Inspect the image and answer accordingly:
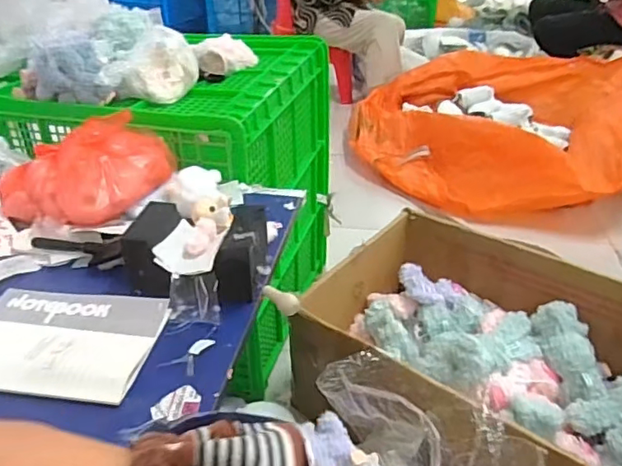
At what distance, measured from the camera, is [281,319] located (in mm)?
1234

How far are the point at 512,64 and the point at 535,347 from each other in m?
1.70

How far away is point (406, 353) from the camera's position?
1.10 meters

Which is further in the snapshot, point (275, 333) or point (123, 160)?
point (275, 333)

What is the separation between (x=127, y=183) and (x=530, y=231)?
4.522 feet

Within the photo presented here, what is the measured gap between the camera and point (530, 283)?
3.943 ft

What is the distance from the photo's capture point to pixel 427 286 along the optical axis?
1.20 m

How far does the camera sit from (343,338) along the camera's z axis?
3.175ft

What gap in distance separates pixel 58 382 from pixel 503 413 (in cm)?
76.9

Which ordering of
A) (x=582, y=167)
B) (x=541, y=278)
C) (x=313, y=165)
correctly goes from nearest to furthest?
(x=541, y=278)
(x=313, y=165)
(x=582, y=167)

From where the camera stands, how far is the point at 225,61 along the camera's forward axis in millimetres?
1064

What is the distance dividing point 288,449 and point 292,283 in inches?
44.06

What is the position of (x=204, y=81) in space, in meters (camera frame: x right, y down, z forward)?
(-0.205, -0.292, 1.050)

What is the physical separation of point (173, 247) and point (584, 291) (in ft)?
2.90

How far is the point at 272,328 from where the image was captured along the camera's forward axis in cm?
122.4

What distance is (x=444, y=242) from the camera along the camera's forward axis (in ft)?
4.25

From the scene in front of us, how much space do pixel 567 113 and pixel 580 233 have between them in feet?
2.85

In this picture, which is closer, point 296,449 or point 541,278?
point 296,449

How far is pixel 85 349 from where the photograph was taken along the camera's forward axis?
1.825 feet

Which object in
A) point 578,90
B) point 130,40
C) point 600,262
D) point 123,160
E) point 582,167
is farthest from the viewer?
point 578,90

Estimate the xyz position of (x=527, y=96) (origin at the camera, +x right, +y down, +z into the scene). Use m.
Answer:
(0.952, -0.600, 2.398)

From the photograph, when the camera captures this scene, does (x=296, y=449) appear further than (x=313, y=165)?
No

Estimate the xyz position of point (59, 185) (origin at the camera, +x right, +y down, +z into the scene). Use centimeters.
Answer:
(-33.6, -6.3, 72.7)
